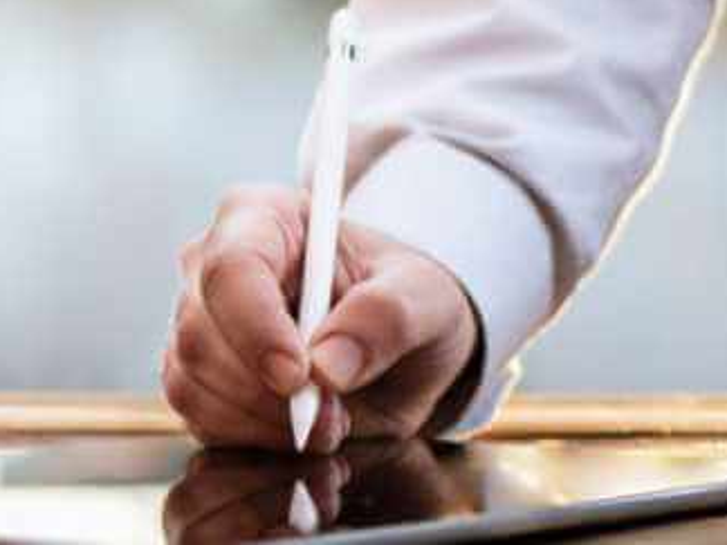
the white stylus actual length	0.5 ft
